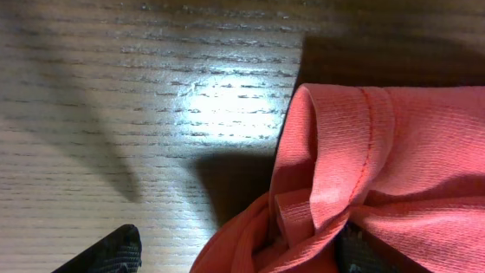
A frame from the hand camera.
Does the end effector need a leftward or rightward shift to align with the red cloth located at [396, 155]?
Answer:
The answer is right.
